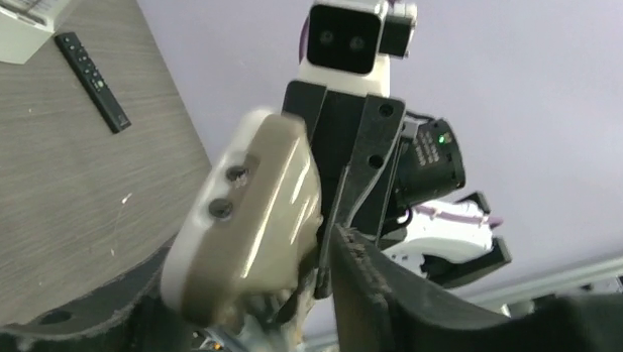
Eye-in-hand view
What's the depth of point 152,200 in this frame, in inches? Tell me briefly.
Somewhere near 25.3 inches.
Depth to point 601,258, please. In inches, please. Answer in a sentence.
That's 31.4 inches.
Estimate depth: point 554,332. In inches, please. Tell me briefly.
About 1.5 inches from the camera.
